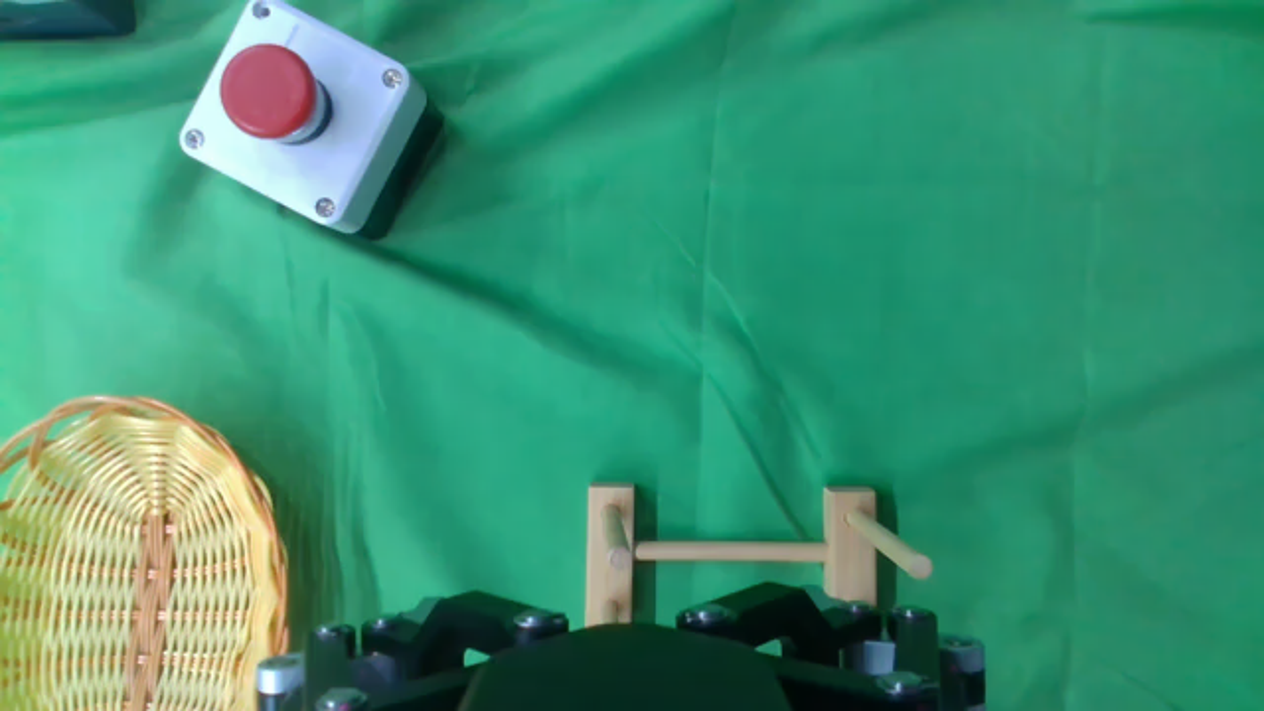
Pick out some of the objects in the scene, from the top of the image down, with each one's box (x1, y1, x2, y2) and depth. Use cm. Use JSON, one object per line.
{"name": "red emergency stop button", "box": [221, 43, 328, 142], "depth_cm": 32.8}
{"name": "black plastic part", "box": [356, 97, 444, 241], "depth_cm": 41.1}
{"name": "yellow wicker basket", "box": [0, 397, 288, 711], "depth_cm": 41.1}
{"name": "wooden rack", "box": [585, 484, 932, 626], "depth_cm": 41.3}

